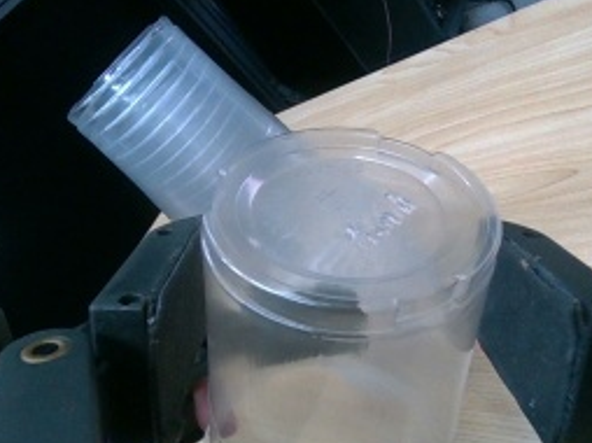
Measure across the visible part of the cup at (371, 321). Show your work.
Actual size: about 4.8 cm
Edge pixels: (208, 321), (476, 321)
Size in the image = 476 - 208 = 268 px
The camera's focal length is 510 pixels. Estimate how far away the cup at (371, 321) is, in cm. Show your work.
Distance = focal length * actual size / size in the image = 510 * 4.8 / 268 = 9.1 cm
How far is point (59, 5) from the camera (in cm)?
120.7
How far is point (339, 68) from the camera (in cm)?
169.2
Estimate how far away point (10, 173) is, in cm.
114.7
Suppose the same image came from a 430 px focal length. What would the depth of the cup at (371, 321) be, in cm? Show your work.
Distance = focal length * actual size / size in the image = 430 * 4.8 / 268 = 7.7 cm
